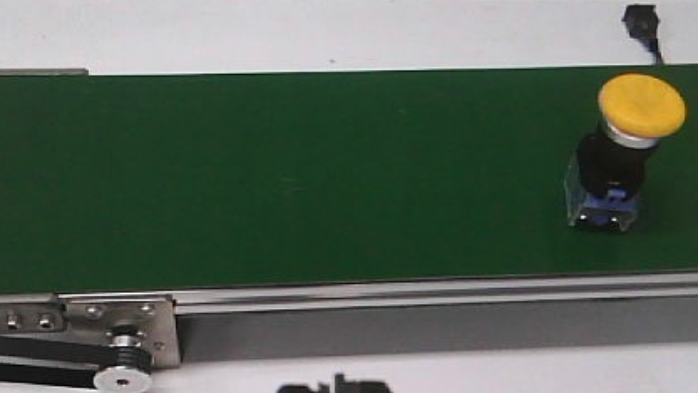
Q: In image coordinates where y increases downward, which object has the bigger y value: the green conveyor belt at (205,181) or the yellow button at (640,106)?
A: The green conveyor belt.
Q: If this photo were printed on thin paper, held up to a light and viewed from the back, on which side would the green conveyor belt at (205,181) be: right or left?
A: Right.
Q: If the arm was aimed at the yellow button at (640,106) but stopped at the green conveyor belt at (205,181), on which side of its target did it miss, right or left?
A: Left.
